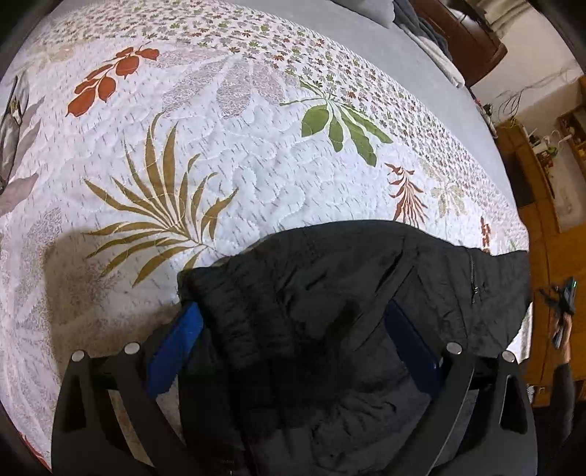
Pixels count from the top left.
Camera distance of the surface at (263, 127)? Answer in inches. That's 5.2 inches.
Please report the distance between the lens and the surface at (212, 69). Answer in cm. About 12.6 centimeters from the camera.
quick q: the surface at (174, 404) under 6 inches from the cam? Yes
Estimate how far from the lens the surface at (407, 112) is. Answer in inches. That's 10.3 inches.
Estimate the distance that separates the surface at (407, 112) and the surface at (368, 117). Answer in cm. Around 12.6 centimeters.
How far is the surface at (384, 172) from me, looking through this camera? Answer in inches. Its depth is about 7.2 inches.
